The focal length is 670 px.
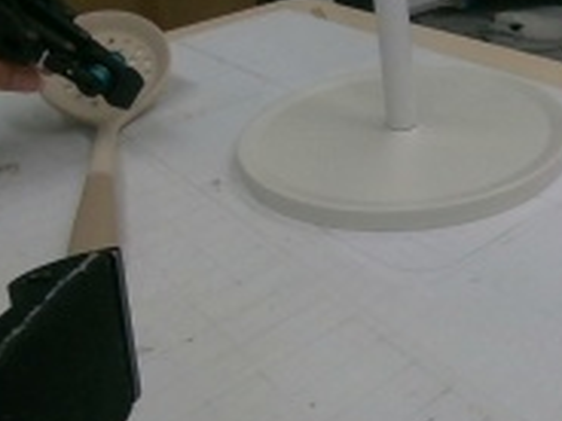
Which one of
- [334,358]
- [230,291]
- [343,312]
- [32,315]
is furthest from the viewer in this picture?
[230,291]

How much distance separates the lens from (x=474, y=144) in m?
0.382

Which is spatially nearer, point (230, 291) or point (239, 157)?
point (230, 291)

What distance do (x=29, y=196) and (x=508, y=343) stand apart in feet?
1.027

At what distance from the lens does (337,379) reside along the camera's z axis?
0.831 ft

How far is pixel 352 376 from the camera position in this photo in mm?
253

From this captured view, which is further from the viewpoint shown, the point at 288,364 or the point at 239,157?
the point at 239,157

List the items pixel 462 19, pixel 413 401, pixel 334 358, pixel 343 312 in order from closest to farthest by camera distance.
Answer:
pixel 413 401 < pixel 334 358 < pixel 343 312 < pixel 462 19

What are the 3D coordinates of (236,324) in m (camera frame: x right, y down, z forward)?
(-0.018, 0.050, 0.292)

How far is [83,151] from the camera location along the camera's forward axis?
0.487 metres

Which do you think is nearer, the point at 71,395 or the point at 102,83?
the point at 71,395

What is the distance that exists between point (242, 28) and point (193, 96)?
185mm

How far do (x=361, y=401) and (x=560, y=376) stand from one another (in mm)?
75

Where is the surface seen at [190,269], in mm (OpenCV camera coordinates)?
(-43, 30, 337)

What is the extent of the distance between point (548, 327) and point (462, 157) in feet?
0.461

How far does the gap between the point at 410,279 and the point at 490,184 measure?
0.080m

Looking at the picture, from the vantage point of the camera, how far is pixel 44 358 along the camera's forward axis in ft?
0.243

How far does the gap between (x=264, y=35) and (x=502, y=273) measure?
0.451m

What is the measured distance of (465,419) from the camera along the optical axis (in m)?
0.225

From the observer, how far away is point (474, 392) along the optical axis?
23.4 centimetres

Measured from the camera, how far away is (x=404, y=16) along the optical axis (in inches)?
14.93

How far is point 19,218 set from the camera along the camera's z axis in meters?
0.413

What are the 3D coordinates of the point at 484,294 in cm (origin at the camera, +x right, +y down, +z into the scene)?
(8.9, 3.7, 28.1)
